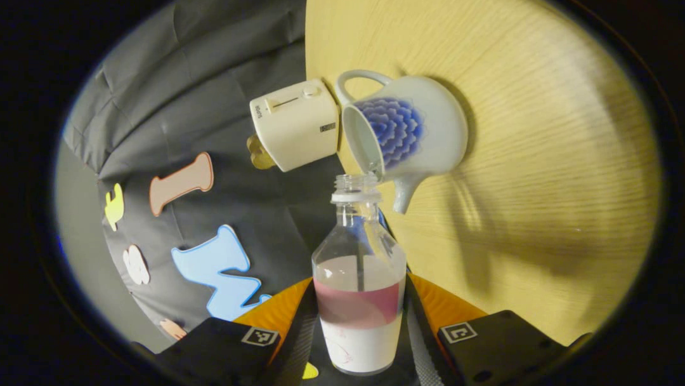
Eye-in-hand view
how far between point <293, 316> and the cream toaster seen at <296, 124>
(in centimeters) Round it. The distance is about 35 centimeters.
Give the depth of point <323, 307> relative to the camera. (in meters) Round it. Maybe 0.11 meters.
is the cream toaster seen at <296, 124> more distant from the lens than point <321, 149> nope
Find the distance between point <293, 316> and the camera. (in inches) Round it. I'd estimate 4 inches.
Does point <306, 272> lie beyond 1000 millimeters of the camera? nope
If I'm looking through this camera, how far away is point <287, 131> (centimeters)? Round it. Estimated at 36 centimeters.
